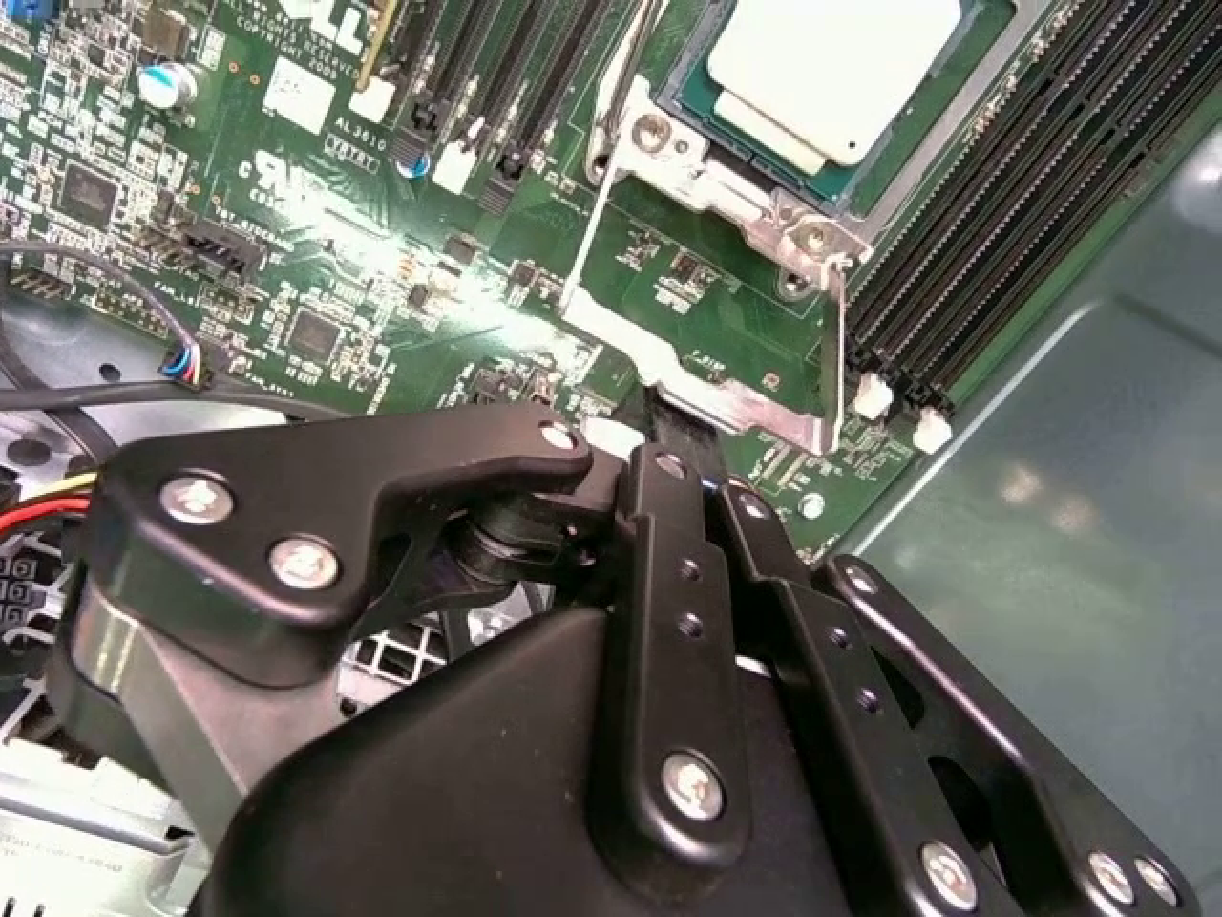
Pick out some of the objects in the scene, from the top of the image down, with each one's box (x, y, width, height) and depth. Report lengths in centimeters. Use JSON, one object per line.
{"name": "green motherboard", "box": [0, 0, 1086, 560], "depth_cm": 17.3}
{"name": "black RAM slot", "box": [479, 0, 136, 214], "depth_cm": 16.0}
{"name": "black RAM slot", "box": [852, 0, 288, 340], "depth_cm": 18.7}
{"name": "black RAM slot", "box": [470, 0, 86, 151], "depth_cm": 15.9}
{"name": "black RAM slot", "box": [391, 0, 104, 166], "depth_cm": 15.6}
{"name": "black RAM slot", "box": [388, 0, 59, 90], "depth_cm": 15.7}
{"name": "black RAM slot", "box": [437, 0, 63, 107], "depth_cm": 15.8}
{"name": "black RAM slot", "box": [464, 0, 73, 124], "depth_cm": 16.1}
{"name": "black RAM slot", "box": [871, 19, 311, 355], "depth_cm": 17.4}
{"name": "black RAM slot", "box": [928, 29, 294, 366], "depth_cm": 18.9}
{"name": "black cable", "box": [0, 239, 199, 109], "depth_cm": 16.9}
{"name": "black cable", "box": [0, 258, 116, 208], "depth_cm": 18.7}
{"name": "black cable", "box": [0, 380, 349, 40], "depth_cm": 18.8}

